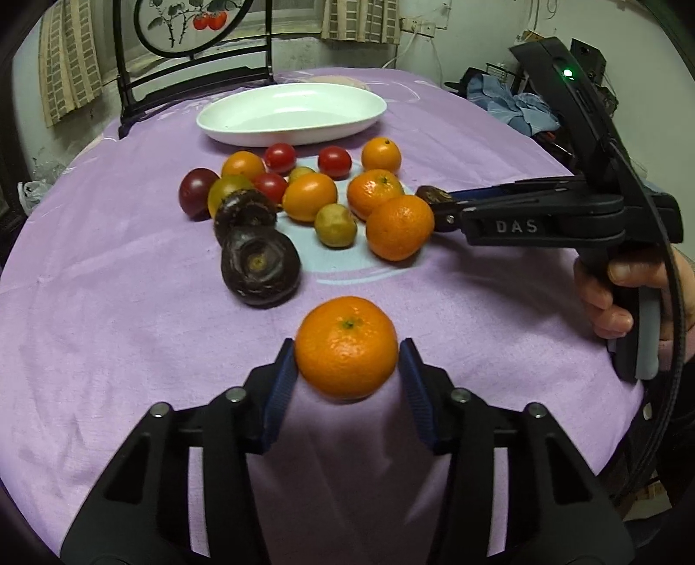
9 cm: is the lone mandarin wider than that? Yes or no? No.
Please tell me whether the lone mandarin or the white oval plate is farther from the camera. white oval plate
